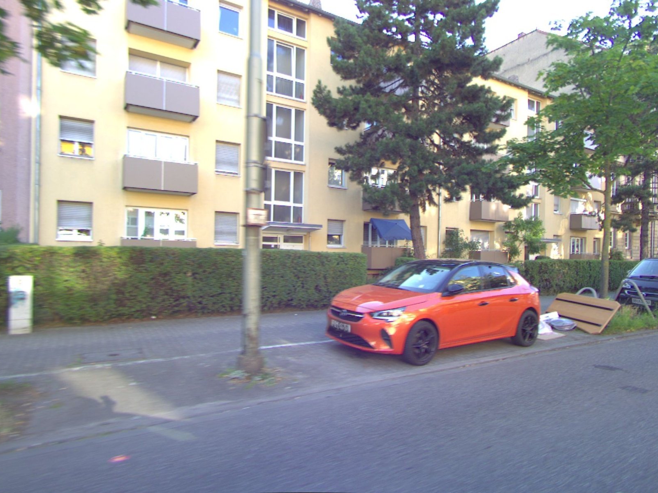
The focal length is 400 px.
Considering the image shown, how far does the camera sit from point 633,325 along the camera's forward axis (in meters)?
9.11

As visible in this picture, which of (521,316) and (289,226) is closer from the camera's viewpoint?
(521,316)

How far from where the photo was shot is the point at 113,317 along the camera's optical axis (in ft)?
25.7

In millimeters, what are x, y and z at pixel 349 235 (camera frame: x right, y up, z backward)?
(980, 510, -19741)

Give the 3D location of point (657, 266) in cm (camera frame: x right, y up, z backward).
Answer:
(989, -60, -1274)

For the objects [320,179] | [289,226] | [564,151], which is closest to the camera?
[564,151]

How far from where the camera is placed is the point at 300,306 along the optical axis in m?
10.2

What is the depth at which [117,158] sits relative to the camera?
14.1 m

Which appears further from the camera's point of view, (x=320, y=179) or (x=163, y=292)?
(x=320, y=179)

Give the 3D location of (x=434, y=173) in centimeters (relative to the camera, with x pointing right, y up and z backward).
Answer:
(358, 243, -1413)

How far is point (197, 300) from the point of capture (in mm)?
9443

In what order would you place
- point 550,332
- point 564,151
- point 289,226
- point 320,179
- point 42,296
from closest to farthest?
point 42,296 → point 550,332 → point 564,151 → point 289,226 → point 320,179

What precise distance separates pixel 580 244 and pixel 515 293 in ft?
96.0

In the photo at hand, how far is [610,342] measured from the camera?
756 cm

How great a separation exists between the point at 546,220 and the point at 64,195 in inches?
1128

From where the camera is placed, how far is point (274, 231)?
17.9m

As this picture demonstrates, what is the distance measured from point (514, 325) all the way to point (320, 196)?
12.8 meters

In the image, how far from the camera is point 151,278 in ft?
26.2

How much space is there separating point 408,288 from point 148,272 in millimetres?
5124

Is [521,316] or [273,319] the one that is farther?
[273,319]

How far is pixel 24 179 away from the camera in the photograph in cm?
1274

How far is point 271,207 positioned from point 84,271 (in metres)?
10.9

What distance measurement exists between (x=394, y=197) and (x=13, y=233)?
37.8 feet
